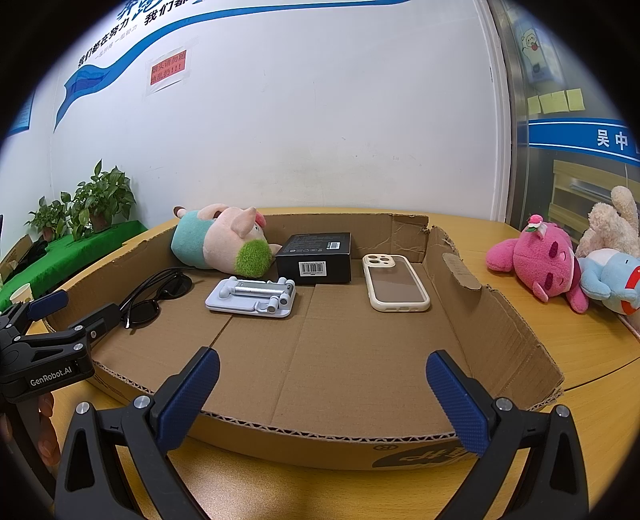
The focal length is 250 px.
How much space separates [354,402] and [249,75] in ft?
3.462

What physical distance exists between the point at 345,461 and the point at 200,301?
27.5 cm

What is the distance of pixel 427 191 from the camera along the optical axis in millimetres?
808

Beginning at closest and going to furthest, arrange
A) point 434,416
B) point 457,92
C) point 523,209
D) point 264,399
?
point 434,416, point 264,399, point 457,92, point 523,209

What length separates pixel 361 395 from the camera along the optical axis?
17.8 centimetres

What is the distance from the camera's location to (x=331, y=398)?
0.177 meters

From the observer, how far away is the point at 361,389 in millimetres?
183

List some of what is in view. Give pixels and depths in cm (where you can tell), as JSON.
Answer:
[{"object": "black box", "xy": [315, 258], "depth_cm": 32.2}, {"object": "pink plush", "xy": [537, 258]}, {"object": "pig plush", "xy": [218, 242], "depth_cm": 32.4}, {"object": "shallow cardboard tray", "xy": [508, 320], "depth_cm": 14.5}, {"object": "white folding phone stand", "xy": [251, 298], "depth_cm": 28.4}, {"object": "cream phone case", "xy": [394, 282], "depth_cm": 32.2}]

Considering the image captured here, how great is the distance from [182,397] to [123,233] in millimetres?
1292

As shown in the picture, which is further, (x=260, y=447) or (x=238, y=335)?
(x=238, y=335)

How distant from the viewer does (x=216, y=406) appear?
0.164 meters

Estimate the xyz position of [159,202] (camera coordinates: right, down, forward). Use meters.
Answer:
(-0.791, -0.360, 0.961)

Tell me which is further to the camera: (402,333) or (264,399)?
(402,333)

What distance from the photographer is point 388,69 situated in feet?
2.037

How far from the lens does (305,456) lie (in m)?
0.106

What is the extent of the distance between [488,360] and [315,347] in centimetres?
16.1

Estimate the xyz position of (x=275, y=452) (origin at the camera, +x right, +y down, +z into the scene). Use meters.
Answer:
(-0.026, 0.099, 0.110)

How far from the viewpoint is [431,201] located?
0.823 metres
